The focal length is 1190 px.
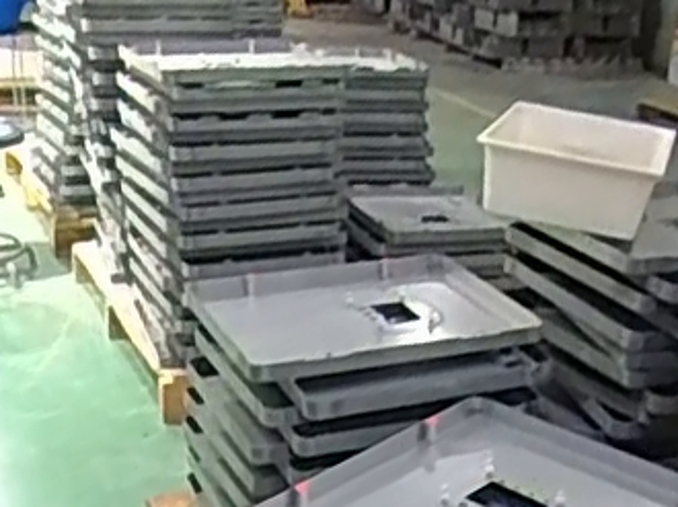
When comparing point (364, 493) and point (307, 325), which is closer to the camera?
point (364, 493)

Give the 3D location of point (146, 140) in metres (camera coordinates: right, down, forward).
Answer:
(-0.428, -0.251, 2.684)

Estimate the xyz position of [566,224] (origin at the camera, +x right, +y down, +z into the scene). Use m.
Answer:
(0.365, -0.046, 1.918)

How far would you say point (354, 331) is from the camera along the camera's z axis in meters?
1.821

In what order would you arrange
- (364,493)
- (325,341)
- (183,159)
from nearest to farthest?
(364,493)
(325,341)
(183,159)

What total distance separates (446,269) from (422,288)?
69 millimetres

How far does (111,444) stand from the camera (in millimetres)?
2477

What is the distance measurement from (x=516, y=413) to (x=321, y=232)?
4.120ft

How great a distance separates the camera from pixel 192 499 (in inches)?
79.50

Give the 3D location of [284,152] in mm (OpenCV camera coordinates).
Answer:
(-122, -226, 2701)

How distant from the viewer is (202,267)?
265.2 cm

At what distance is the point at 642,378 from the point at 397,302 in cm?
41.1

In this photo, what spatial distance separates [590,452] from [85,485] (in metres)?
1.214

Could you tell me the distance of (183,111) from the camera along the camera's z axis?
257.8 centimetres

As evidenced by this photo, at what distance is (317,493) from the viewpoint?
56.34 inches

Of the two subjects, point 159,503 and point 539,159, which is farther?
point 159,503

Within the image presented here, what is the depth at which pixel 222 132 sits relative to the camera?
8.621 ft

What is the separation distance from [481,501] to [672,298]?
1.724 feet

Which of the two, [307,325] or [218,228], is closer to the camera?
[307,325]

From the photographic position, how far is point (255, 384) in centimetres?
163.3

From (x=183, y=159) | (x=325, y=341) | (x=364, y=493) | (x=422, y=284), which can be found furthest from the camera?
(x=183, y=159)

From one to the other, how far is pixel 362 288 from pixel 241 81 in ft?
2.647

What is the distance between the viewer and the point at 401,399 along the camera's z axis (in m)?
1.657
